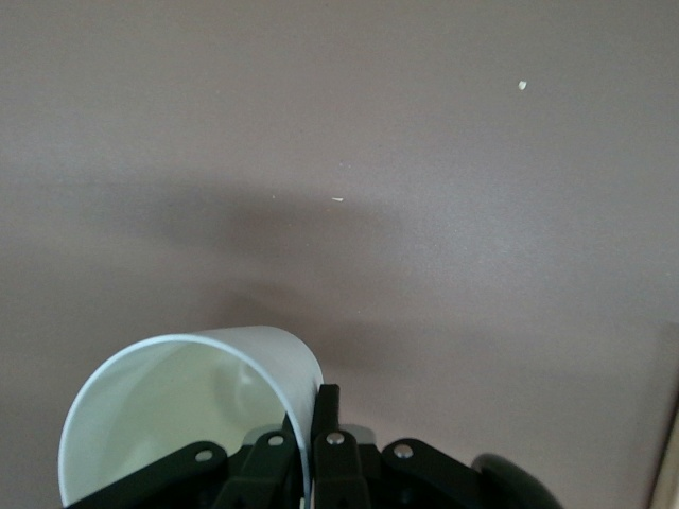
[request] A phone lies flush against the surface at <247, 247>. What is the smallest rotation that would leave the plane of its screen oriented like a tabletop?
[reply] 0 degrees
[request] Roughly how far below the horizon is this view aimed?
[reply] 85 degrees
